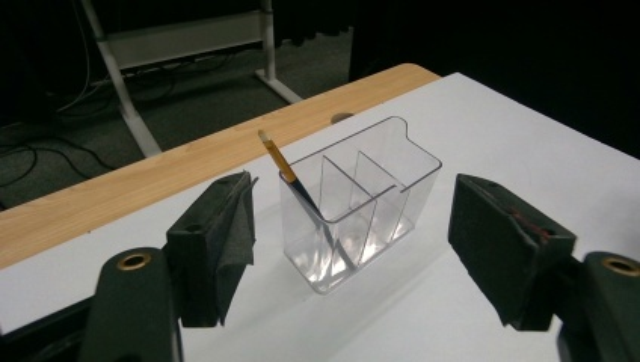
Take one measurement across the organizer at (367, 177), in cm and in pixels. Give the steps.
Physical span ≈ 15.0 cm
Edges: (284, 250), (416, 145)
Apparent span = √((416 − 284)² + (250 − 145)²) = 169 px
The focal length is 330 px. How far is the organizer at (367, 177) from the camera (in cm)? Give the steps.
Depth = focal length × physical span / apparent span = 330 × 15.0 / 169 = 29.3 cm
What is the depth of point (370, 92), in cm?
55.8
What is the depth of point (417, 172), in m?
0.292
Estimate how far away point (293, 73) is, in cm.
198.3
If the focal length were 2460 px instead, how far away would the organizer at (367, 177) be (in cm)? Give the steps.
Depth = focal length × physical span / apparent span = 2460 × 15.0 / 169 = 218.3 cm
